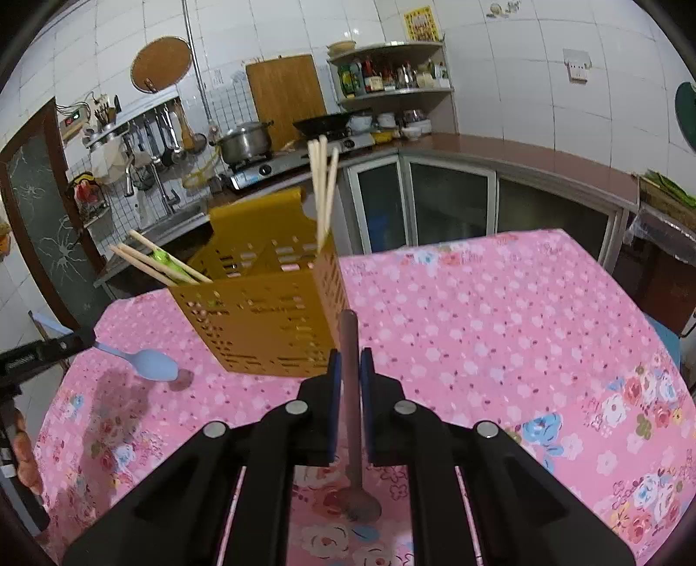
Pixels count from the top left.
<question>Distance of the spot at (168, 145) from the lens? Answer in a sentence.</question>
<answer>Its depth is about 103.1 cm.</answer>
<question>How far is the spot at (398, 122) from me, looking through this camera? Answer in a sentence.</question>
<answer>The spot at (398, 122) sits about 156.7 cm away.</answer>
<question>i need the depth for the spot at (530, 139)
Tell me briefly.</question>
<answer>About 102.8 cm.</answer>
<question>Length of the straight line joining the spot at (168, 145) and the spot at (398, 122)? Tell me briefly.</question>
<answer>roughly 144.4 cm</answer>
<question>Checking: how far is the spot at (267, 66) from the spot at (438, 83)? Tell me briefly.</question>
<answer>Around 102.0 cm, point to point.</answer>
